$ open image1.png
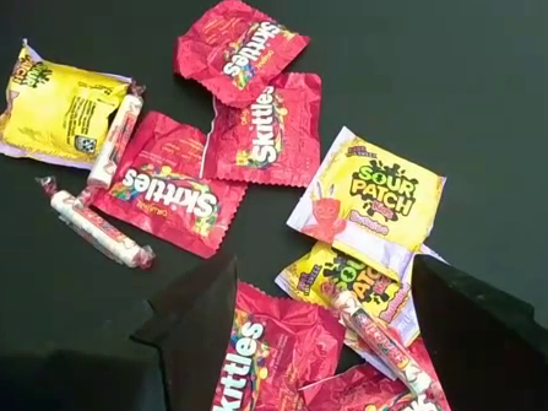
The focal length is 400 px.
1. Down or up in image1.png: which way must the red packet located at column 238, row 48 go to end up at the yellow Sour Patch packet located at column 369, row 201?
Down
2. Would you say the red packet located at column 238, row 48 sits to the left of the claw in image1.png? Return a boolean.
True
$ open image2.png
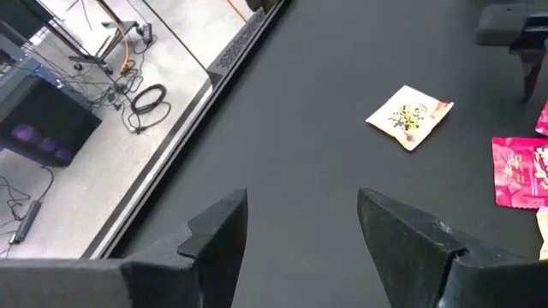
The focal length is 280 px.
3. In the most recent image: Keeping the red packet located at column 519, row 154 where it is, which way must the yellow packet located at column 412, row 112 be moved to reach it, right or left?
Right
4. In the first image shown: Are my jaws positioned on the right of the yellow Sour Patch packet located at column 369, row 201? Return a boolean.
False
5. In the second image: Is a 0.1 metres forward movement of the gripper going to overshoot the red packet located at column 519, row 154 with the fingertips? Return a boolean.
False
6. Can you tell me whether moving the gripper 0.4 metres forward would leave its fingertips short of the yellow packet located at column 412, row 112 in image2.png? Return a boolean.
False
